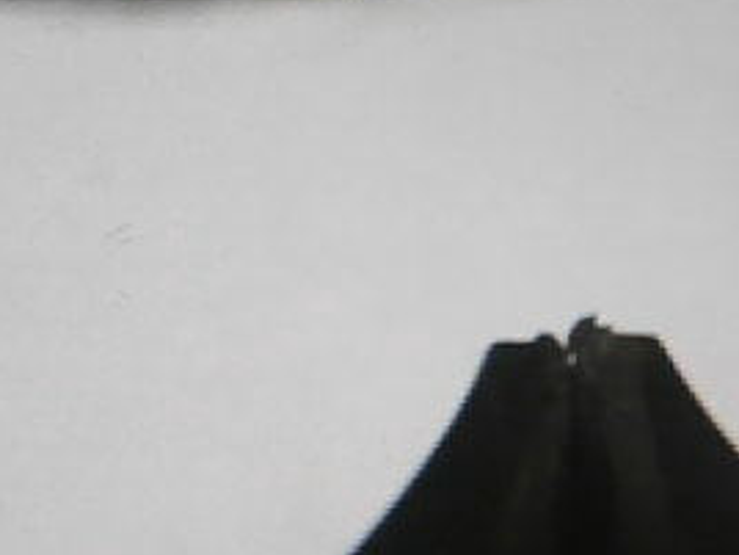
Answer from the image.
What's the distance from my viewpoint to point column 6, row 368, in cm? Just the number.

33.5

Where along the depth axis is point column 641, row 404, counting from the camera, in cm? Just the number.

10.7

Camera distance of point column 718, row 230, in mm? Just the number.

325

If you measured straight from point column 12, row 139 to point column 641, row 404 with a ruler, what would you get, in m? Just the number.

0.269

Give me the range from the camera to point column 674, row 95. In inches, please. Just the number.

13.1

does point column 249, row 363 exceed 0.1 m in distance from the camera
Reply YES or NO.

YES

